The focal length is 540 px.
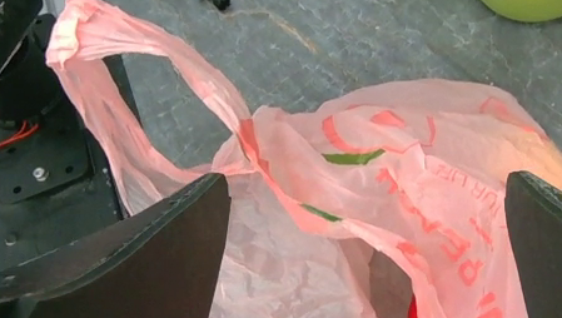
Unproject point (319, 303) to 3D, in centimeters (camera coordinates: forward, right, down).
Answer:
(33.6, 2.5, 8.8)

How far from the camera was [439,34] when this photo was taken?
0.488 m

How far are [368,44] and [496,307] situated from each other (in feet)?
1.051

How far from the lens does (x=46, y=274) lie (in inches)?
3.43

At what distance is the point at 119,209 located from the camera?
453 millimetres

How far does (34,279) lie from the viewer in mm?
84

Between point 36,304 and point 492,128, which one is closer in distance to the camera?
point 36,304

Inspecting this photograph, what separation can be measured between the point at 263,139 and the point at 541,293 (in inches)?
8.34

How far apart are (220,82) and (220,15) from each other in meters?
0.284

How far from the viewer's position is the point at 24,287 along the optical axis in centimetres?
8.0

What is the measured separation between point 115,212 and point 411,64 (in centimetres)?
27.5

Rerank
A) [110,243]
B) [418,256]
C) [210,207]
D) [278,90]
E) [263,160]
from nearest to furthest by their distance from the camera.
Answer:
[110,243] → [210,207] → [418,256] → [263,160] → [278,90]

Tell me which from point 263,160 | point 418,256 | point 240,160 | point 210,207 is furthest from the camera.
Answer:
point 240,160

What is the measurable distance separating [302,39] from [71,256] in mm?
436

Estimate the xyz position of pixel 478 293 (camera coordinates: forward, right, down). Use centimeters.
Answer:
(23.7, 8.9, 6.1)

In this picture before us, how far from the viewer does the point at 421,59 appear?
0.477m

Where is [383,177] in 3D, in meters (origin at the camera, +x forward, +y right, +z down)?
(0.298, 0.058, 0.010)

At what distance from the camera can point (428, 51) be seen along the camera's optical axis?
0.480 m

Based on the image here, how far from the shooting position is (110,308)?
0.293ft

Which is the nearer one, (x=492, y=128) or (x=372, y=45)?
(x=492, y=128)

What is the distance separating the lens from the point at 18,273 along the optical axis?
0.090 meters

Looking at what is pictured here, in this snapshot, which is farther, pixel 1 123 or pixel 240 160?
pixel 1 123
